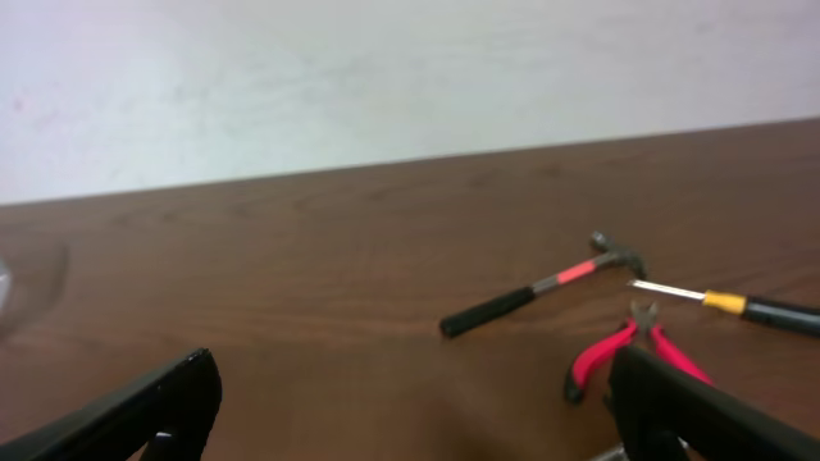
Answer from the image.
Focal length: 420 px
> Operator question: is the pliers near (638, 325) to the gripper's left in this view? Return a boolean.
False
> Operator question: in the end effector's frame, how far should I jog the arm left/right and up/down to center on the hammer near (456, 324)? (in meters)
Right by 0.038m, down by 0.130m
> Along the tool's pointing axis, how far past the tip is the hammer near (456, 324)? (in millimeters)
Around 191mm
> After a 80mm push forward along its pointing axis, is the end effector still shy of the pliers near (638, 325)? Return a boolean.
True
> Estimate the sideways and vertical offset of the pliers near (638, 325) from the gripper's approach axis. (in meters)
Right by 0.164m, down by 0.113m
